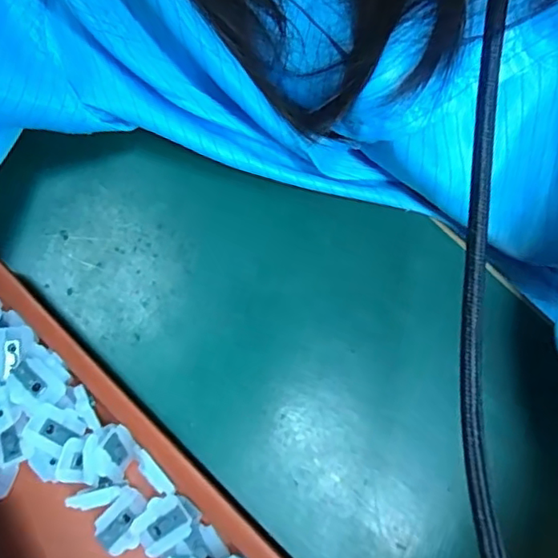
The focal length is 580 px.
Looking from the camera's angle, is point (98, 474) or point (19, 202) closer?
point (98, 474)

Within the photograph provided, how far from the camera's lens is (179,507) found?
219 millimetres

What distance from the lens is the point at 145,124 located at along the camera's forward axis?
0.234 metres

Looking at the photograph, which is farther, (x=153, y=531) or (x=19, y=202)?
(x=19, y=202)

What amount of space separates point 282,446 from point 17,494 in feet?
0.347

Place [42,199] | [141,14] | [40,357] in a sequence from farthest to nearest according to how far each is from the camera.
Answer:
[42,199]
[40,357]
[141,14]

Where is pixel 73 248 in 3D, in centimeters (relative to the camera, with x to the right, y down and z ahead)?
(-9.2, -1.4, 25.1)

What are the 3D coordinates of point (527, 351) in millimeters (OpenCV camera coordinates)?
(102, 29, 251)

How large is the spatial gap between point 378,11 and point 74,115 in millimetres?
129

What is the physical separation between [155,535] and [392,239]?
0.150 meters

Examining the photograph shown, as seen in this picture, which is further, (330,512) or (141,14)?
(330,512)

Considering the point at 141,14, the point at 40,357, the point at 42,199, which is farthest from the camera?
the point at 42,199

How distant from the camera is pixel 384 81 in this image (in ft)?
0.614

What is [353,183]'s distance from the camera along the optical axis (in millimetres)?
249

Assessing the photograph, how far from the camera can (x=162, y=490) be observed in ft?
0.722

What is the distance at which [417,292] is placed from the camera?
253 mm

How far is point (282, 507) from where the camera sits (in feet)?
0.767

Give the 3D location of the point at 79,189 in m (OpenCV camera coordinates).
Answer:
(-0.091, -0.041, 0.255)

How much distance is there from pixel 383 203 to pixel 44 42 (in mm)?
161

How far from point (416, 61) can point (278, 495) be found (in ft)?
0.554

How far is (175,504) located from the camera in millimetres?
219

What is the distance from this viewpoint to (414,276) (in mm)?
253

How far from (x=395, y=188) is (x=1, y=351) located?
179 mm
